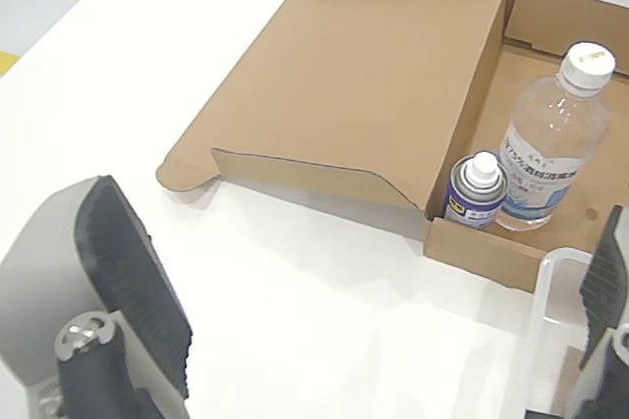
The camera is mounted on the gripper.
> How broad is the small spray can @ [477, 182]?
My estimate is 4.1 centimetres.
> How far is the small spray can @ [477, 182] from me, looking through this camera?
The camera is 33.9 centimetres from the small spray can @ [477, 182].
